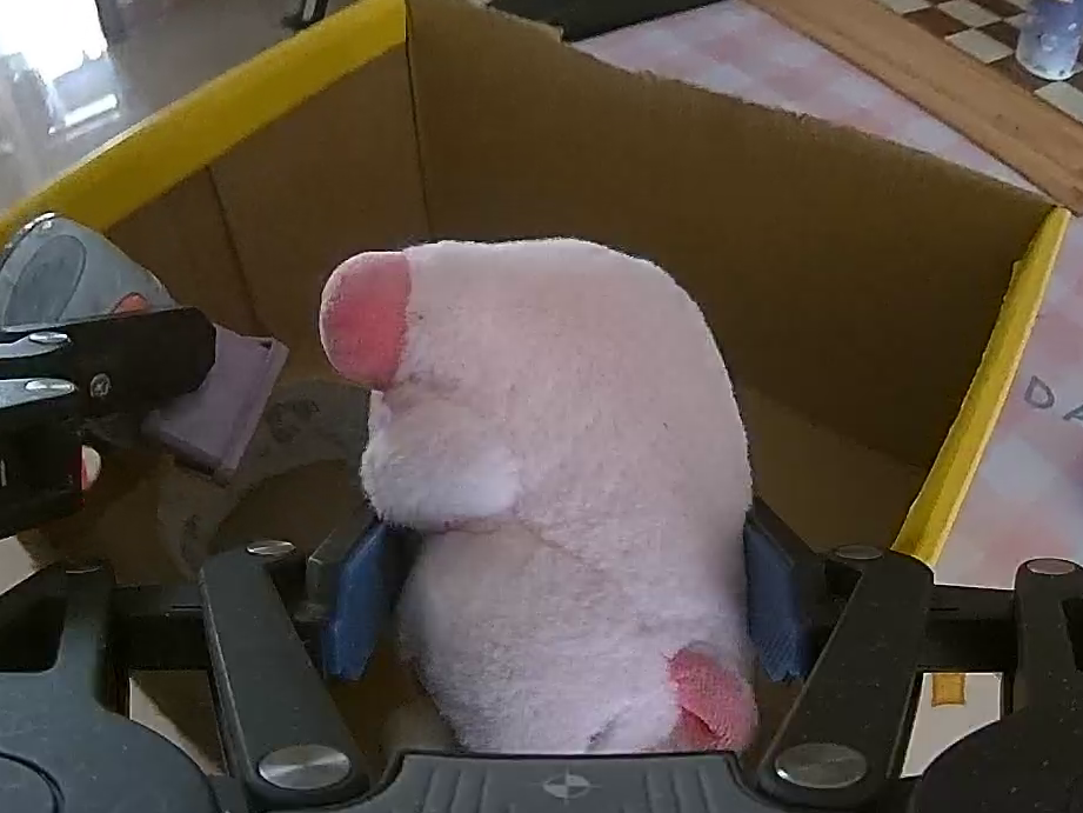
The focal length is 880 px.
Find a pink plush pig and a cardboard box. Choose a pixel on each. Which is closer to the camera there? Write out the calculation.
Pink plush pig: at (565, 462), depth: about 11.6 cm
Cardboard box: at (712, 215), depth: about 27.2 cm
Compare the depths: 11.6 < 27.2
Closer to the camera: pink plush pig
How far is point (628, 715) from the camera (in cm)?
10.5
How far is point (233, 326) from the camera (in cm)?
29.8
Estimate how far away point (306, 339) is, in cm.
33.3
